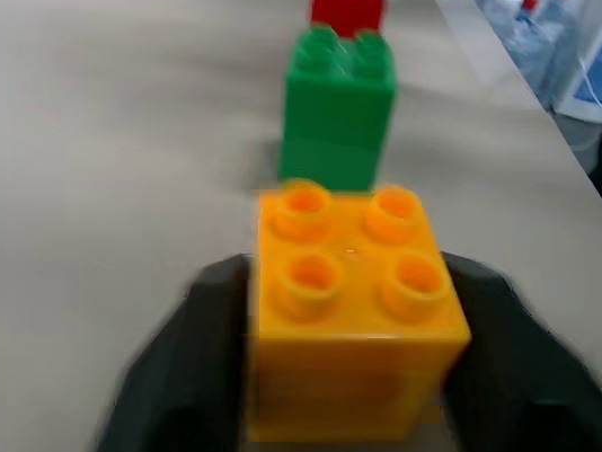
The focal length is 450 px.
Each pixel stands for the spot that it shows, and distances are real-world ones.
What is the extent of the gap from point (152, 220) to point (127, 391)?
0.07m

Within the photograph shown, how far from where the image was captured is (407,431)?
0.08 metres

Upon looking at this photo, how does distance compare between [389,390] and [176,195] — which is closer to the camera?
[389,390]

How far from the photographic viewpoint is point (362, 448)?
7.8 cm

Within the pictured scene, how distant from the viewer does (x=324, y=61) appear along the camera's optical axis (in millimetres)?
122

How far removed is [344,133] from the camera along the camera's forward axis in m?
0.13

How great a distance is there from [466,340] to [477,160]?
10.9cm

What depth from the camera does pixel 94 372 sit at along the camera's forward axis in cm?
8.4

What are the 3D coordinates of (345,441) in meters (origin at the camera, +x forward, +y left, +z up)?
(0.078, -0.008, -0.039)

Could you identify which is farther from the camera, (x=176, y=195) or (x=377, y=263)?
(x=176, y=195)

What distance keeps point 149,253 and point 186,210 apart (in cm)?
1.9

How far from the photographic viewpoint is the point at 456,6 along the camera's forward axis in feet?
1.03

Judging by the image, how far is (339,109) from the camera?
127mm

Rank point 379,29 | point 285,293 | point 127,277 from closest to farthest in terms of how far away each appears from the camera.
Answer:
point 285,293
point 127,277
point 379,29

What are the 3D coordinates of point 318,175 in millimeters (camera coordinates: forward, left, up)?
(142, -6, 16)

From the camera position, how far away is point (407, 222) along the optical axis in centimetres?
8.0
